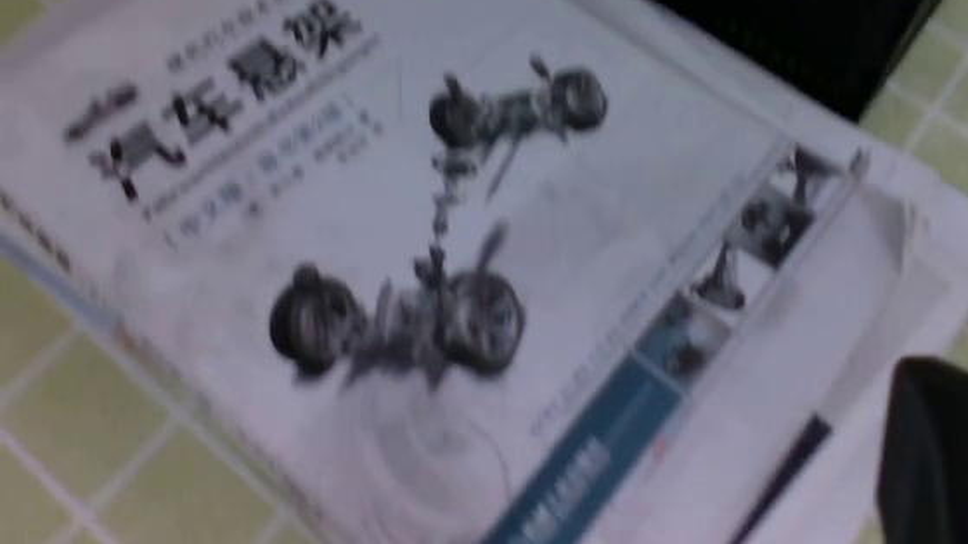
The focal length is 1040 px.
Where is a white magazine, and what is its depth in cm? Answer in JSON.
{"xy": [645, 184], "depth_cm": 34.4}
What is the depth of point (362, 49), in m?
0.361
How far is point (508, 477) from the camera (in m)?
0.286
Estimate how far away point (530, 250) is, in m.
0.326
